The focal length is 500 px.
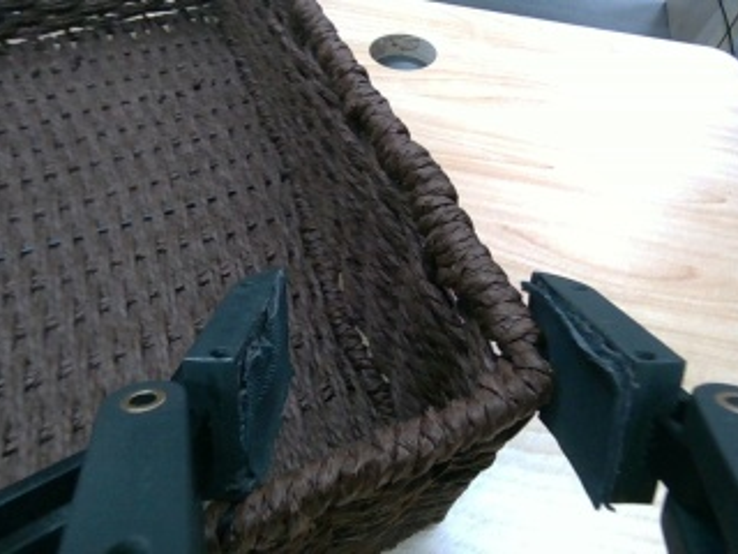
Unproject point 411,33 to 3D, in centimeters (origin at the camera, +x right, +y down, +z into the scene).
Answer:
(3.2, -18.3, 37.6)

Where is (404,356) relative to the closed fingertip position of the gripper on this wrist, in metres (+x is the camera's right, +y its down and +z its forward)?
(0.005, 0.022, 0.067)

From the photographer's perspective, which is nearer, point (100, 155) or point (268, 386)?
point (268, 386)

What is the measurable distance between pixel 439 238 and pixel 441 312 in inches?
0.84

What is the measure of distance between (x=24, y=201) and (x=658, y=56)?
16.77 inches

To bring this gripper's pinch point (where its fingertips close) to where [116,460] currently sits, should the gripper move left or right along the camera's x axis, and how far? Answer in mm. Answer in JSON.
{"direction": "left", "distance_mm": 36}

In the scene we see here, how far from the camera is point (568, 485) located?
19.1cm

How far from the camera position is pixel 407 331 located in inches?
6.83

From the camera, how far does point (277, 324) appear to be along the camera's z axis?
9.5 cm

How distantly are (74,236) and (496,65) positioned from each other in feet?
0.955

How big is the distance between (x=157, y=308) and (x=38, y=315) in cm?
5.0

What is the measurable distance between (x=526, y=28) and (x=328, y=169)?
0.864 feet

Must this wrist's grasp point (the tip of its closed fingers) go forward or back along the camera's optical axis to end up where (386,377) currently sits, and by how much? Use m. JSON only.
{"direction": "forward", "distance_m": 0.088}

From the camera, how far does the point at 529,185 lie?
0.286m

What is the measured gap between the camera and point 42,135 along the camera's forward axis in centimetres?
27.3

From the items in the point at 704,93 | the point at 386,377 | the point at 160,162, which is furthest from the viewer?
the point at 704,93

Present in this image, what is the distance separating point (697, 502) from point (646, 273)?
0.703 feet

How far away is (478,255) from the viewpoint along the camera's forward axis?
122mm

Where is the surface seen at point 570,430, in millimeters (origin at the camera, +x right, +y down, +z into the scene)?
(35, 26, 86)

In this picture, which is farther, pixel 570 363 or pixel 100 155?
pixel 100 155

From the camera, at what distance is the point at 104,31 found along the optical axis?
33.0 cm

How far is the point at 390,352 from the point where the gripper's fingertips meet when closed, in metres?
0.080

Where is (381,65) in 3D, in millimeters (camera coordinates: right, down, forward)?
(9, -149, 352)

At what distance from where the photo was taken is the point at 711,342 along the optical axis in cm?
23.0

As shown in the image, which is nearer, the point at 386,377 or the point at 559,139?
the point at 386,377

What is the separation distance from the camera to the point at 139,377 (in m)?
0.198

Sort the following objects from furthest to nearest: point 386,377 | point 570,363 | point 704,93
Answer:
point 704,93
point 386,377
point 570,363
